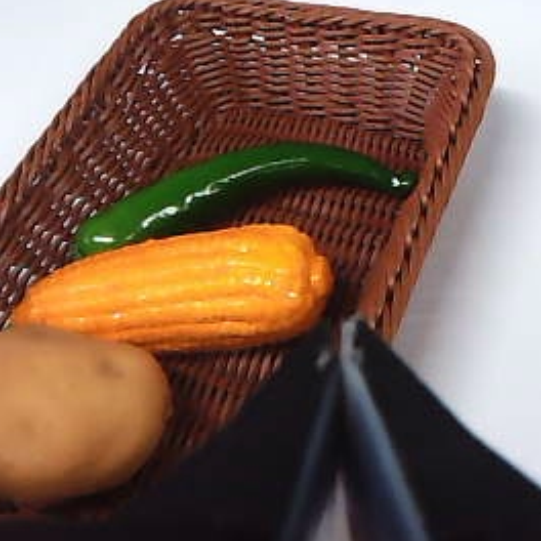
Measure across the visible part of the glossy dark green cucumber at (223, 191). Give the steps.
Actual size ~ 13.6 cm
Edges: (90, 216), (380, 162)
Apparent size = sqrt((380 - 90)**2 + (216 - 162)**2) = 295 px
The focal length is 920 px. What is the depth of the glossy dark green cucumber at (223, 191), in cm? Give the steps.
Distance from the camera = focal length * actual size / apparent size = 920 * 13.6 / 295 = 42.4 cm
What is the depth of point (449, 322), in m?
0.41
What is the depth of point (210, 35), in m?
0.49
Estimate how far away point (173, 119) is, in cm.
49.0
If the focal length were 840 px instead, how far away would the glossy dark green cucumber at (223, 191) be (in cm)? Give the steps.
Distance from the camera = focal length * actual size / apparent size = 840 * 13.6 / 295 = 38.7 cm
